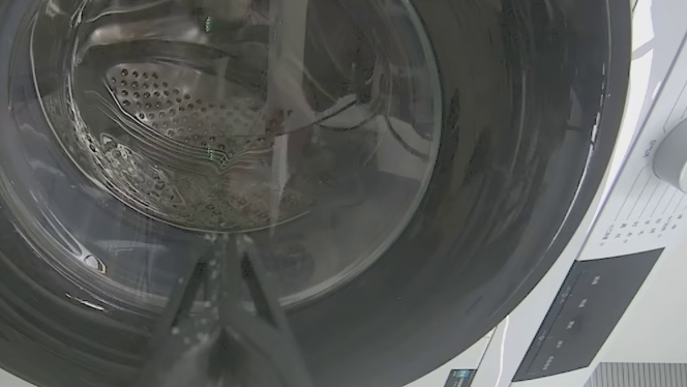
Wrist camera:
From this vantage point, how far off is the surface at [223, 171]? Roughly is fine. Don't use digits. Forty centimetres.
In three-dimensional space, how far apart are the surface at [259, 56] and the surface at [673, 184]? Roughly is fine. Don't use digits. Thirty-two centimetres.
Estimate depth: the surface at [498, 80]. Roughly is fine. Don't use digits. Thirty-two centimetres.
